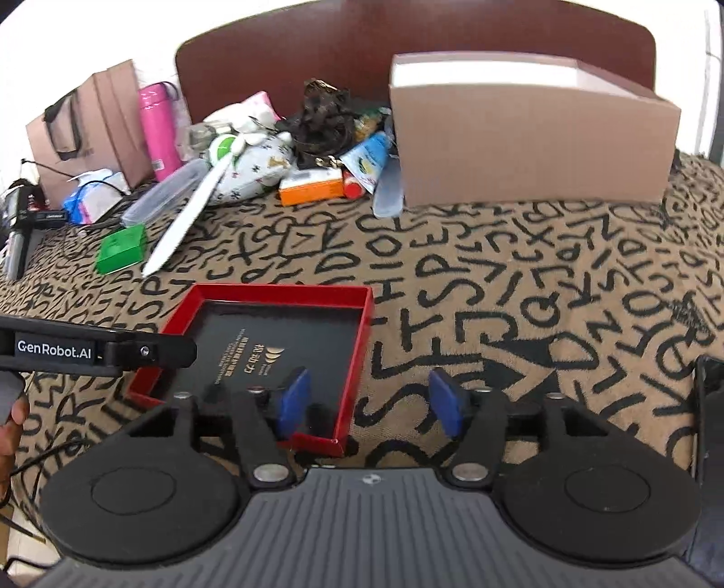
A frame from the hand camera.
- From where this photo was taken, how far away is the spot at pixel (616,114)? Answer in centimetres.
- That's 20.9 cm.
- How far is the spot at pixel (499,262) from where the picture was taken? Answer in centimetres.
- Around 23.4 cm.
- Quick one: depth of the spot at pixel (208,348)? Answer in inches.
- Its depth is about 7.9 in.
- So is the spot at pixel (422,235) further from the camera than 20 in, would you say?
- nope
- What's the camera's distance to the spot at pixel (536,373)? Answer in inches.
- The spot at pixel (536,373) sits about 6.4 in away.
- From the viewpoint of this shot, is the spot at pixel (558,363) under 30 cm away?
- yep
